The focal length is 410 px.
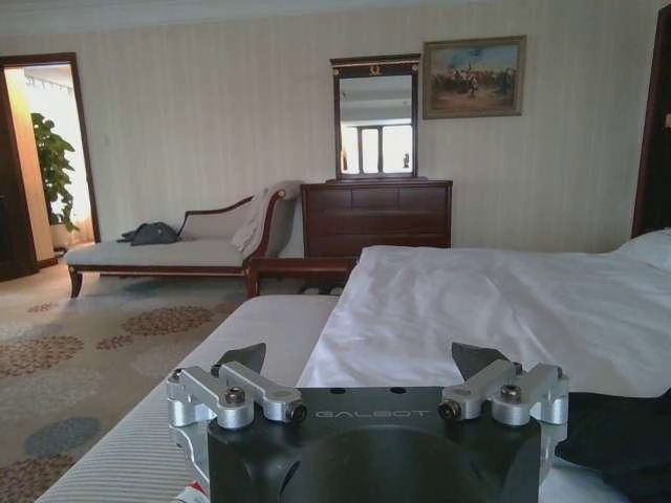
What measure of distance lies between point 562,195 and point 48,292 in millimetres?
4392

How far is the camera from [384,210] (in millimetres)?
3148

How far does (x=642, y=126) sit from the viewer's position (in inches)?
127.53

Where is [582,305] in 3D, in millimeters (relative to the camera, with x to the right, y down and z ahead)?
(580, 114, 973)

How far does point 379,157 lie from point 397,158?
160mm

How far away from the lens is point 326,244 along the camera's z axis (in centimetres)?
325.0

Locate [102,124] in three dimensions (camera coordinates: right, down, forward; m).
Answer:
(-2.167, -1.228, 3.760)

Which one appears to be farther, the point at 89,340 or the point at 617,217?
the point at 617,217

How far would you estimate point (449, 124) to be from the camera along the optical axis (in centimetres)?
341.3

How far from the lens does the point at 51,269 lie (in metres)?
4.289

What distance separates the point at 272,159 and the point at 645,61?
120.33 inches

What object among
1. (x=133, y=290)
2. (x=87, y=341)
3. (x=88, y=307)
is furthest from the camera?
(x=133, y=290)

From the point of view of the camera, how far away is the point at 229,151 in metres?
3.671

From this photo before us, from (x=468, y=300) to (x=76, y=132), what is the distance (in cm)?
449.6

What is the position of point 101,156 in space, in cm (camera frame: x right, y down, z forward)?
(-220.8, -94.3, 381.8)

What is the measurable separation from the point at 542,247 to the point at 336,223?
1.794 meters

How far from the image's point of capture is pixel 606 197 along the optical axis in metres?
3.369

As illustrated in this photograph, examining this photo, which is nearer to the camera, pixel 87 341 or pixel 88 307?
pixel 87 341

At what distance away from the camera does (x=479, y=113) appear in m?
3.362

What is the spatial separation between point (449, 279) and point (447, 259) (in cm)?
28.2

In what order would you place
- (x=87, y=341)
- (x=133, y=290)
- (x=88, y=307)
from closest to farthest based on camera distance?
(x=87, y=341) < (x=88, y=307) < (x=133, y=290)

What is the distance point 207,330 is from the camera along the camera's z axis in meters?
2.555
